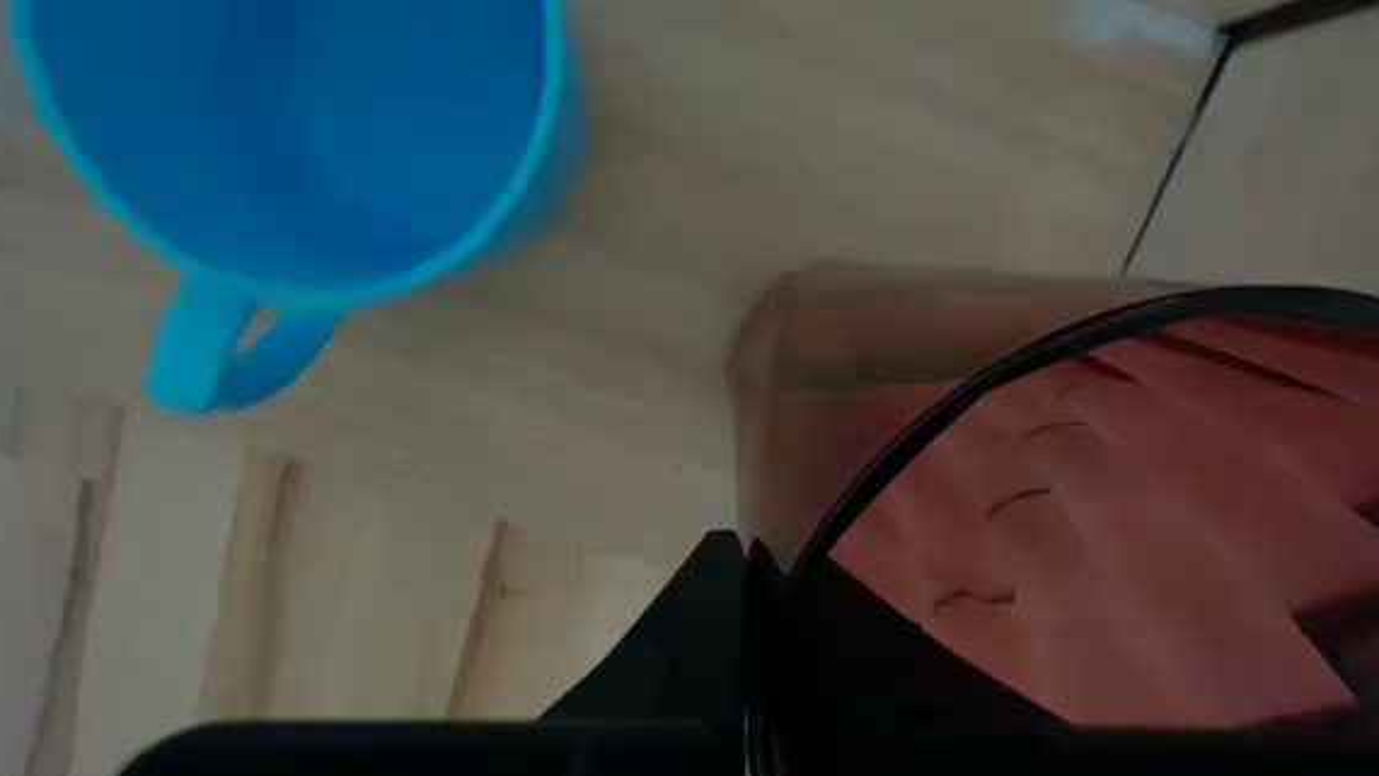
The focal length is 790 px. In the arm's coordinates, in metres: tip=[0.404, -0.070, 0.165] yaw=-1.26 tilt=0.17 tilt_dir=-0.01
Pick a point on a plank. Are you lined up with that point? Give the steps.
Plank: at (1307, 201)
Spot straight below the gripper: (699, 423)
Gap right in the picture ~ 0.223 m
Gap up in the picture ~ 0.071 m
Picture right, in the arm's axes = (cos(yaw), sin(yaw)) = (cos(-1.26), sin(-1.26)) = (0.306, -0.952)
Picture up, in the arm's axes = (-sin(yaw), cos(yaw)) = (0.952, 0.306)
Move = gap right * picture right + gap up * picture up = 0.223 * (0.306, -0.952) + 0.071 * (0.952, 0.306) = (0.136, -0.191) m
Target = tip + move = (0.404, -0.070) + (0.136, -0.191) = (0.540, -0.261) m
Length of the move = sqrt(0.136**2 + (-0.191)**2) = 0.234 m
Lined up (within 0.02 m)? 0.234 >= 0.02, so no
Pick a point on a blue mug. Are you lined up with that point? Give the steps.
Blue mug: at (325, 143)
Spot straight below the gripper: (699, 423)
Gap right in the picture ~ -0.100 m
Gap up in the picture ~ 0.079 m
Picture right, in the arm's axes = (cos(yaw), sin(yaw)) = (cos(-1.26), sin(-1.26)) = (0.306, -0.952)
Picture up, in the arm's axes = (-sin(yaw), cos(yaw)) = (0.952, 0.306)
Move = gap right * picture right + gap up * picture up = -0.100 * (0.306, -0.952) + 0.079 * (0.952, 0.306) = (0.045, 0.119) m
Target = tip + move = (0.404, -0.070) + (0.045, 0.119) = (0.449, 0.049) m
Length of the move = sqrt(0.045**2 + 0.119**2) = 0.127 m
Lined up (within 0.02 m)? 0.127 >= 0.02, so no
